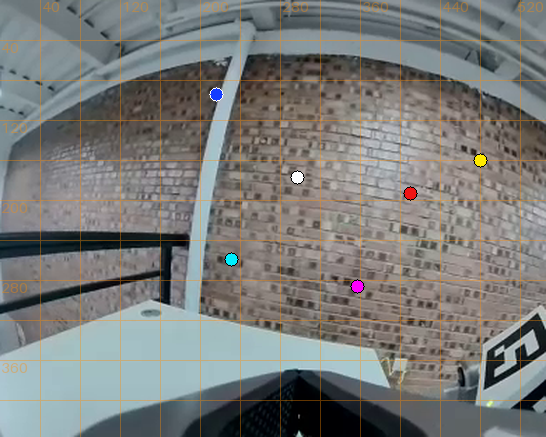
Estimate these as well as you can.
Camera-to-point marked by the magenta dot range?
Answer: 1.11 m
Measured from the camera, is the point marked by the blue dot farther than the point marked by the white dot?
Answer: Yes
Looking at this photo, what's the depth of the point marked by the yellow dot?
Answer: 1.01 m
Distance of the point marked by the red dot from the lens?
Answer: 1.11 m
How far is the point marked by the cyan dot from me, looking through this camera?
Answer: 1.32 m
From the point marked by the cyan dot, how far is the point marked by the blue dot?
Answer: 1.18 m
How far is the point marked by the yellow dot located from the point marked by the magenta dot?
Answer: 1.17 m
